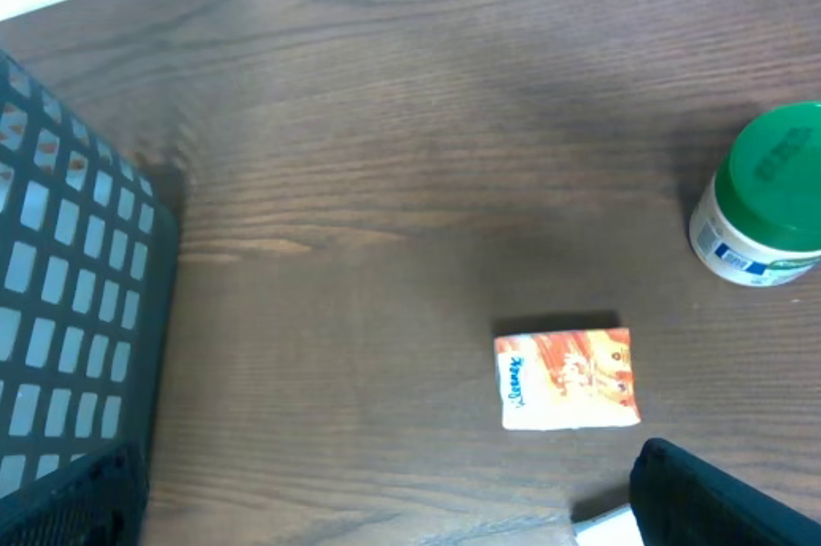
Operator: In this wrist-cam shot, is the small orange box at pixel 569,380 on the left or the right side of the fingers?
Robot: right
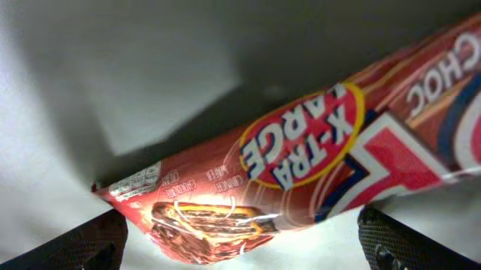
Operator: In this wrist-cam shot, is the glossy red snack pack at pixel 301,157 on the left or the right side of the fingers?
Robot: right
